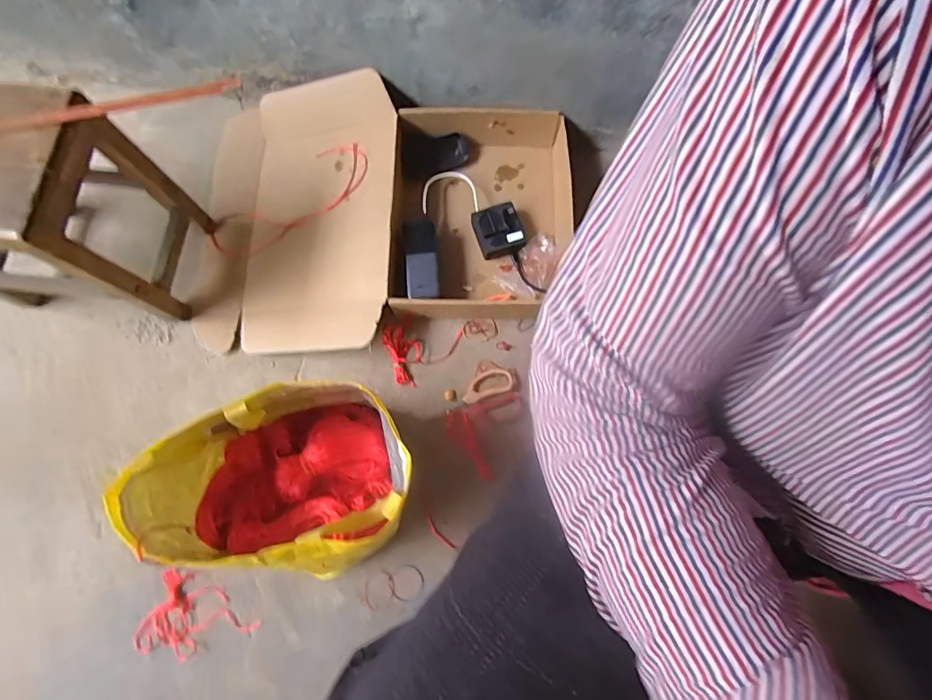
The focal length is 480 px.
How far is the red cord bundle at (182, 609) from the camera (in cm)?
65.9
